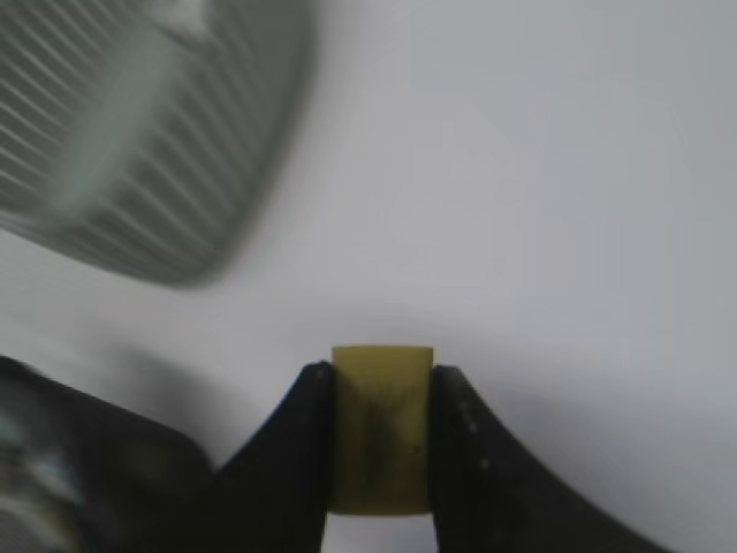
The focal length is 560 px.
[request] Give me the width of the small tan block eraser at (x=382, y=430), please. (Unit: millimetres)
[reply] 18 millimetres
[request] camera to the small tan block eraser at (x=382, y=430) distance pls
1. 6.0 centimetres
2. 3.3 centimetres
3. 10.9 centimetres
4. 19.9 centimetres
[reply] 3
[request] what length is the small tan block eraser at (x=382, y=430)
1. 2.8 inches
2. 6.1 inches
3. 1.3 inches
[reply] 3
